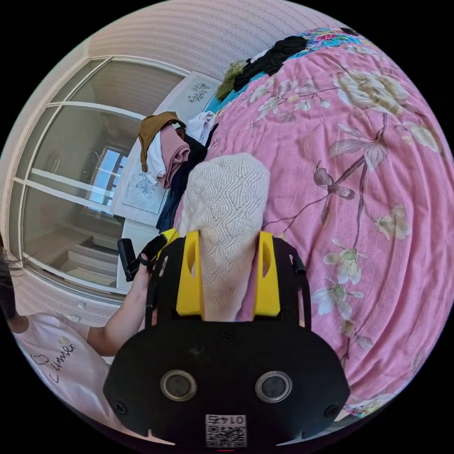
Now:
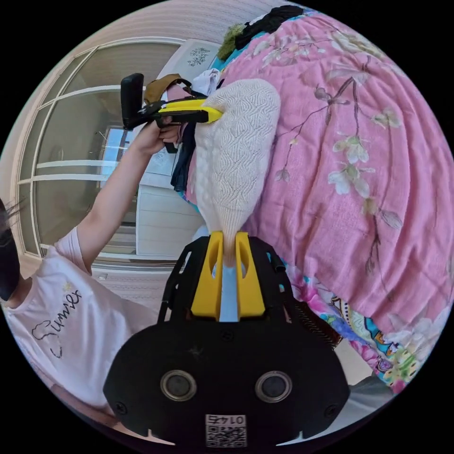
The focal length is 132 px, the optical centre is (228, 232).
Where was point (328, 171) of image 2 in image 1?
[314, 288]
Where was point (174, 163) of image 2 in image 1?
[162, 201]
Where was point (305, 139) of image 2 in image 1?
[295, 237]
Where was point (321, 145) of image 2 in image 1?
[312, 251]
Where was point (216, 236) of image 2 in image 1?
moved
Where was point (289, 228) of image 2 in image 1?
hidden
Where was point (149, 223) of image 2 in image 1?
hidden
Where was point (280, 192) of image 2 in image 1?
hidden
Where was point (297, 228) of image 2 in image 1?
hidden
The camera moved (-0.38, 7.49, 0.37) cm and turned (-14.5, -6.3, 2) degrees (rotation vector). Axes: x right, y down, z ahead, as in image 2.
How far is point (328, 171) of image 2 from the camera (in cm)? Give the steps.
Same point in image 1: (314, 288)
Lens distortion: too large to triangulate
Depth ≈ 9.1 cm
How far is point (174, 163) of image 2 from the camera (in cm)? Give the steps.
Same point in image 1: (162, 201)
Lens distortion: too large to triangulate
Depth ≈ 88.7 cm
